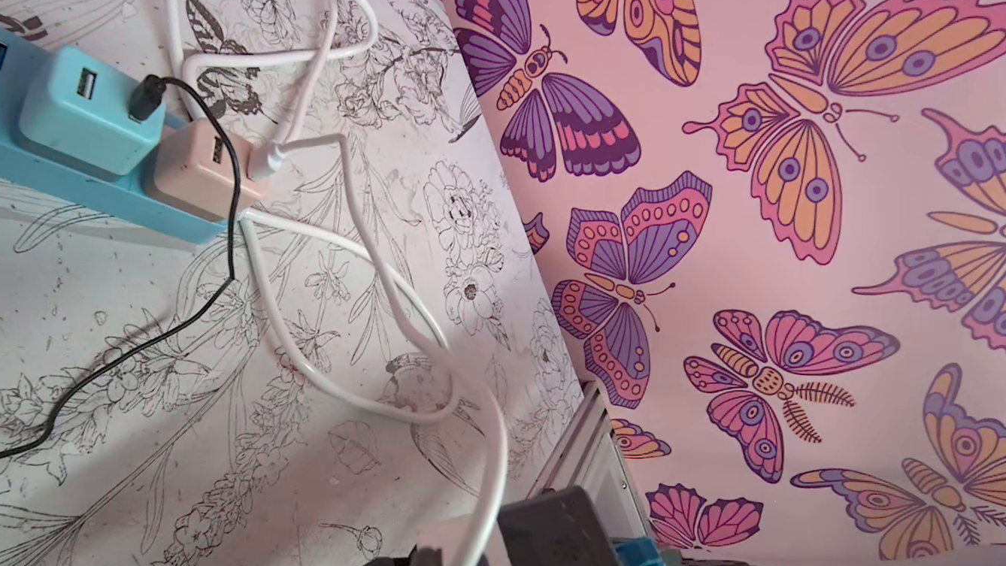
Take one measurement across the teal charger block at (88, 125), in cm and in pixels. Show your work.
Real size ≈ 3.8 cm
Opposite edges: (70, 159), (118, 70)
Apparent size = √((118 - 70)² + (159 - 70)²) = 101 px
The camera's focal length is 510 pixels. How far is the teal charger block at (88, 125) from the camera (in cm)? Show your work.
Distance from the camera = focal length · real size / apparent size = 510 · 3.8 / 101 = 19.2 cm
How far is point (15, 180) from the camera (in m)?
0.23
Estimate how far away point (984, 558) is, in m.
0.31
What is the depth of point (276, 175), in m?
0.35
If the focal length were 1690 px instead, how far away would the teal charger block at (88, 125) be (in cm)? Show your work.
Distance from the camera = focal length · real size / apparent size = 1690 · 3.8 / 101 = 63.6 cm
